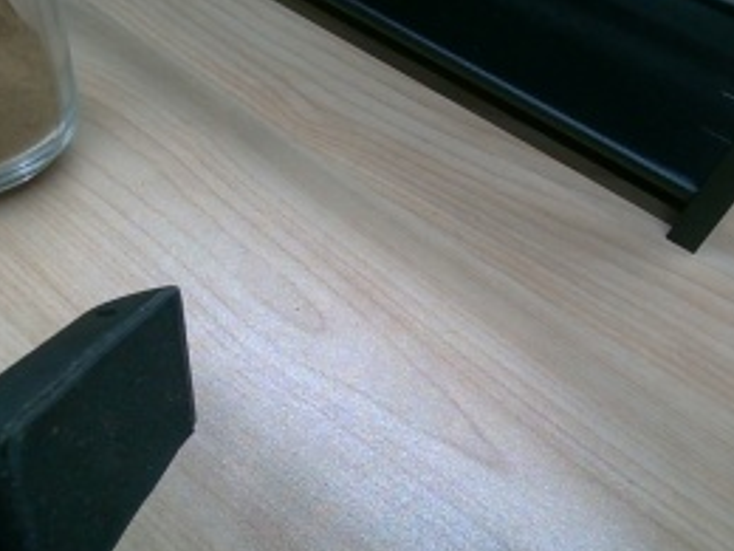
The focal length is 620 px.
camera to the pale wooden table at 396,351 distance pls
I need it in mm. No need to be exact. 137 millimetres
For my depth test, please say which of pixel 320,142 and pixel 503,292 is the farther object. pixel 320,142
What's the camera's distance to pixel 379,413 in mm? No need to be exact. 125 millimetres
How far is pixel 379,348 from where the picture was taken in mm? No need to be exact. 136 millimetres
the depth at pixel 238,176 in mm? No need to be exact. 168 millimetres
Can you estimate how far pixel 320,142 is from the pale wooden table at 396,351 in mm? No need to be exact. 77 millimetres
